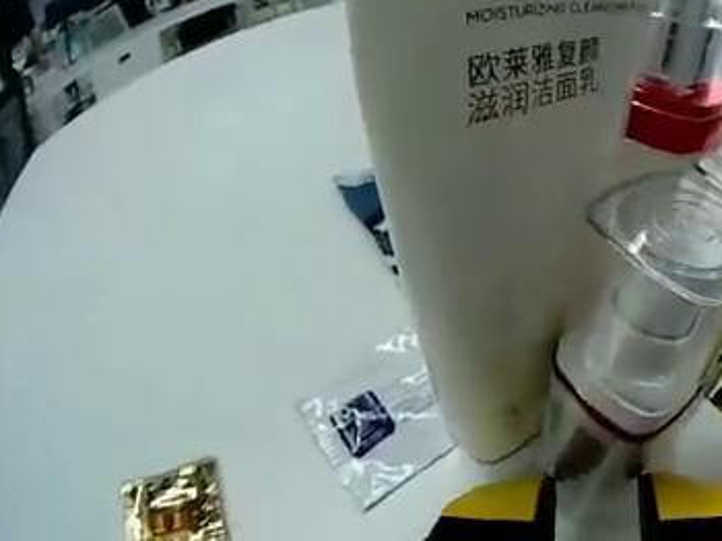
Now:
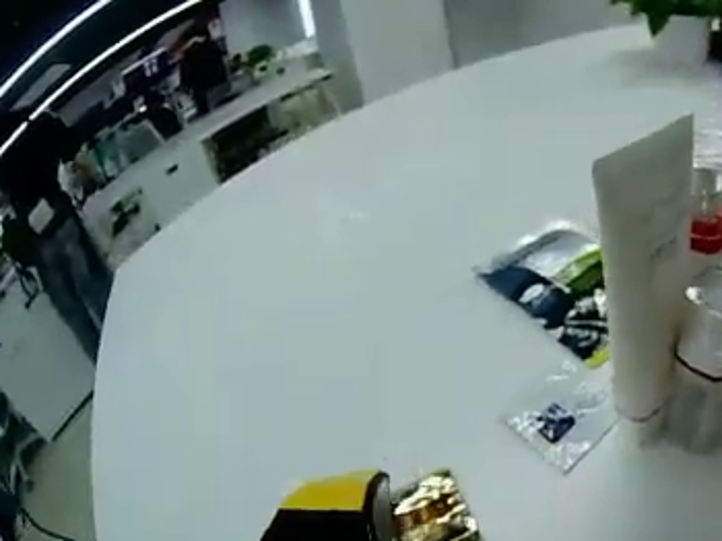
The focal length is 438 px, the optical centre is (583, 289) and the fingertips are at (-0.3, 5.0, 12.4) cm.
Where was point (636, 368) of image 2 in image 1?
[465, 373]
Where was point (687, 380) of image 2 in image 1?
[572, 418]
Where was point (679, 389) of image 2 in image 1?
[555, 427]
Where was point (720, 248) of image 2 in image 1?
[691, 153]
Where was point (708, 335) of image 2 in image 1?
[624, 338]
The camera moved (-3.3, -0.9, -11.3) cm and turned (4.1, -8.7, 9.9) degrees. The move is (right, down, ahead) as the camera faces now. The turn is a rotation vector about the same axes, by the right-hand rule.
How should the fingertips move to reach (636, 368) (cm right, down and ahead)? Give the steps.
In image 1: (465, 373)
Lens distortion: small
Without the rotation = (465, 373) rotated by (-4.1, 8.7, -9.9) degrees = (551, 417)
Parallax in x = 551 − 636 = -85 px
Pixels from centre = 551 − 583 = -32 px
Depth = (focal length × move right − pixels from centre × move ahead) / parallax = (438 × (-3.3) − (-32) × (-11.3)) / (-85) = (-1445.4 − 361.6) / (-85) = -1807 / (-85) = 21.3 cm
Right of the camera = (x − centre x) × depth / focal length = (636 − 583) × 21.3 / 438 = 2.6 cm
Down from the camera = (y − centre y) × depth / focal length = (368 − 289) × 21.3 / 438 = 3.8 cm
Offset = (right, down, depth) − fingertips = (2.6, 3.8, 21.3) − (-0.3, 5.0, 12.4) = (2.9, -1.2, 8.9) cm
If I closed now, would that point be between the fingertips? no
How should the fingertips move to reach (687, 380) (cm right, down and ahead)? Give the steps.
In image 1: (572, 418)
Lens distortion: small
Without the rotation = (572, 418) rotated by (-4.1, 8.7, -9.9) degrees = (665, 449)
Parallax in y = 449 − 380 = 69 px
Pixels from centre = 449 − 289 = 160 px
Depth = (focal length × move down − pixels from centre × move ahead) / parallax = (438 × (-0.9) − 160 × (-11.3)) / 69 = (-394.2 − (-1808)) / 69 = 1413.8 / 69 = 20.5 cm
Right of the camera ≈ 5.1 cm
Down from the camera ≈ 4.4 cm
Offset = (right, down, depth) − fingertips = (5.1, 4.4, 20.5) − (-0.3, 5.0, 12.4) = (5.4, -0.6, 8.1) cm
If I closed now, would that point be between the fingertips? no
